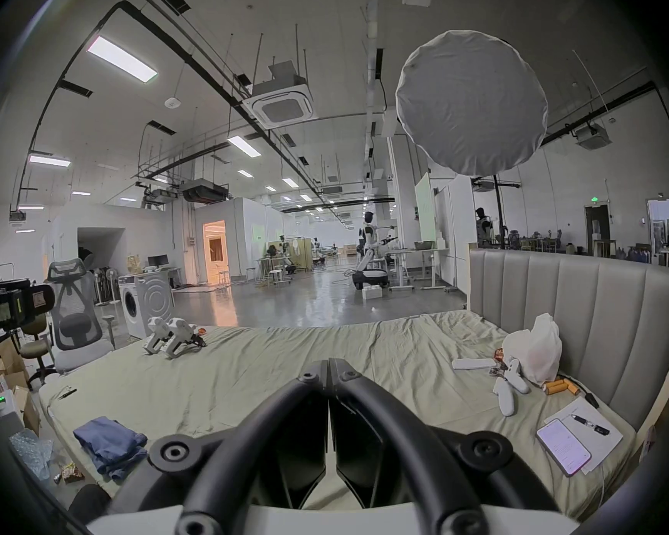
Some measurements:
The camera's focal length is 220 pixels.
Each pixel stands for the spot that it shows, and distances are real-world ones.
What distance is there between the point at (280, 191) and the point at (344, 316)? I get 6.65 meters.
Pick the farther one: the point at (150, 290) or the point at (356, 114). The point at (356, 114), I'd say.
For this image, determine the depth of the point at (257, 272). About 7.37 meters.
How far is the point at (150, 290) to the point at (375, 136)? Roughly 7.42 meters in a straight line.
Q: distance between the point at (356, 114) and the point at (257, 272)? Close to 6.19 meters.
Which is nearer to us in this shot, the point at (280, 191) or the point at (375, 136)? The point at (375, 136), by the look of it.
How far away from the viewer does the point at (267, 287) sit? About 5.84 meters from the camera.
